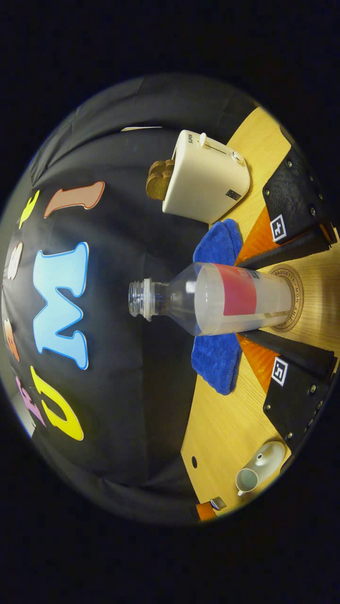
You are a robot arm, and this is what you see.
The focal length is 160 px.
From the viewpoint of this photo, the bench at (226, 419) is 22.9 cm away.
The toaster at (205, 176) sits 18.1 cm from the camera.
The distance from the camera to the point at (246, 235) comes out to 23.3 cm.
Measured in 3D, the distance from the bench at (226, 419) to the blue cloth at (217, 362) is 14.5 cm.
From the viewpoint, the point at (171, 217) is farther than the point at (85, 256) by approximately 6.3 cm.
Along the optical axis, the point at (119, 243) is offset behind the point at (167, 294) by 25.0 cm.
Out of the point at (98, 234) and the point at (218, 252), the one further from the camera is the point at (98, 234).
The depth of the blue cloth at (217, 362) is 26.4 cm.
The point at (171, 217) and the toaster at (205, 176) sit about 22.8 cm from each other.
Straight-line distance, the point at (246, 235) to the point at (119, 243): 34.6 cm.
